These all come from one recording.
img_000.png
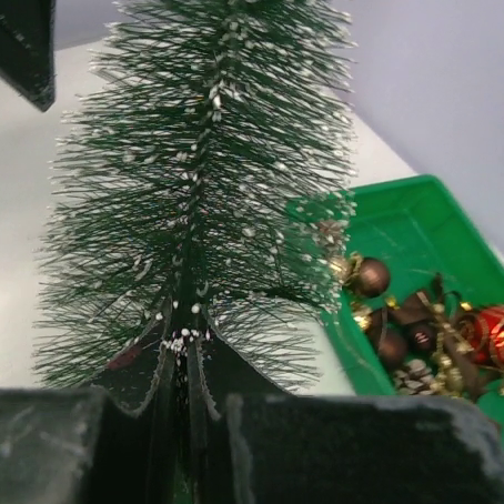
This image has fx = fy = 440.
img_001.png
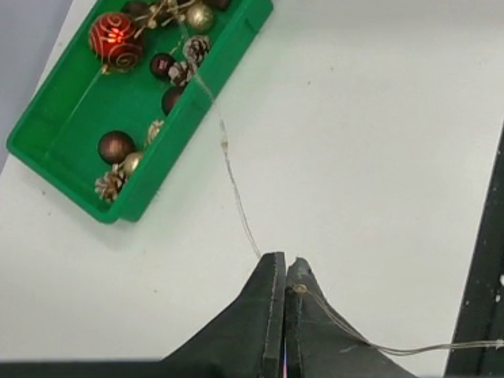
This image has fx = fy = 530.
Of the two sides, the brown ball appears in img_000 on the right.
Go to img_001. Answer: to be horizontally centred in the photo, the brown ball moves right.
